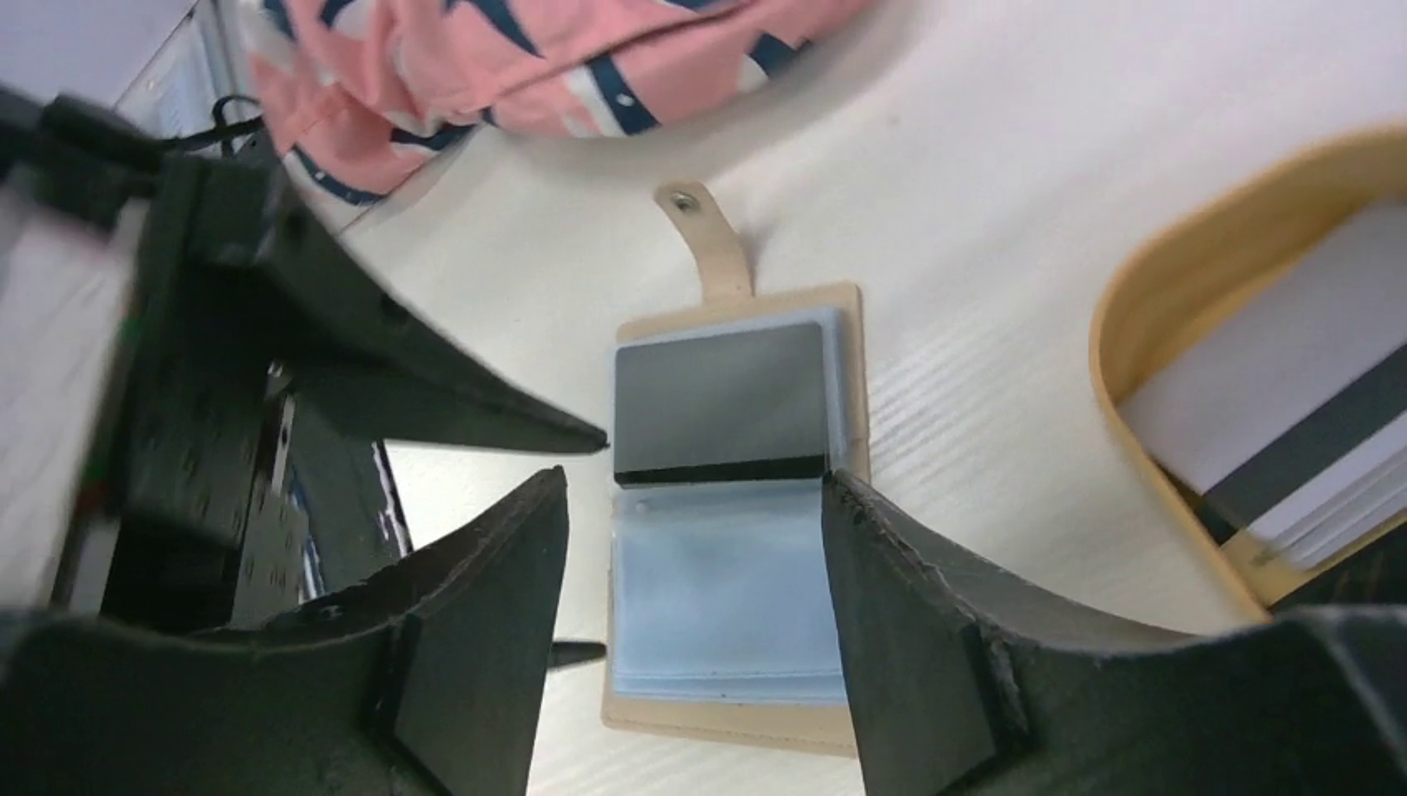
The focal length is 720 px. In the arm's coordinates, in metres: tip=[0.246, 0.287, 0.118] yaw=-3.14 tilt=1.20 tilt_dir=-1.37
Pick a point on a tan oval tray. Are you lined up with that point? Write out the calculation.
Tan oval tray: at (1208, 264)
Spot straight below the gripper: (840, 525)
Gap right in the image ~ 0.113 m
Gap up in the image ~ 0.065 m
Image right, in the arm's axes = (cos(yaw), sin(yaw)) = (cos(-3.14), sin(-3.14)) = (-1.000, -0.002)
Image up, in the arm's axes = (-sin(yaw), cos(yaw)) = (0.002, -1.000)
Move = gap right * image right + gap up * image up = 0.113 * (-1.000, -0.002) + 0.065 * (0.002, -1.000) = (-0.113, -0.065) m
Target = tip + move = (0.246, 0.287) + (-0.113, -0.065) = (0.133, 0.222) m
Length of the move = sqrt((-0.113)**2 + (-0.065)**2) = 0.130 m
Lined up (within 0.02 m)? 0.130 >= 0.02, so no
